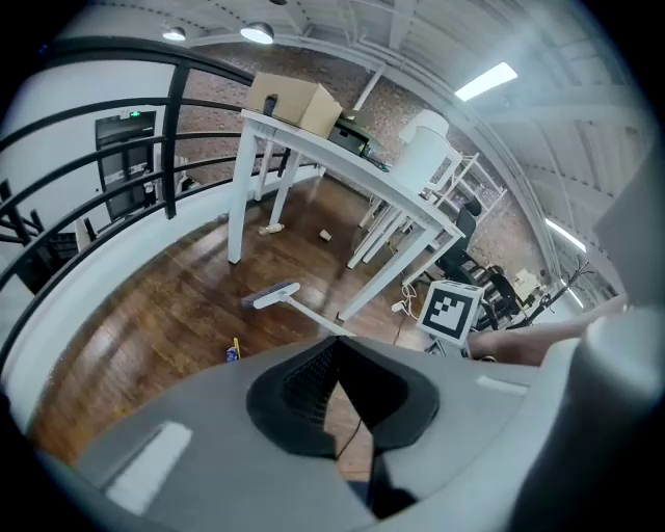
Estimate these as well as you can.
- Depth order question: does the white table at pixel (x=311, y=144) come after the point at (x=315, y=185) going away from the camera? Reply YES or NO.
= NO
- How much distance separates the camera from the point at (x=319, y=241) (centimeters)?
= 139.0
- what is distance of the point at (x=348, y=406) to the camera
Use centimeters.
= 58.6
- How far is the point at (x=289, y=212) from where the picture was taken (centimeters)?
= 150.1
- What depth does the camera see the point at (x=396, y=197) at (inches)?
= 18.6
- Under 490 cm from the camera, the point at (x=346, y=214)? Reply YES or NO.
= YES
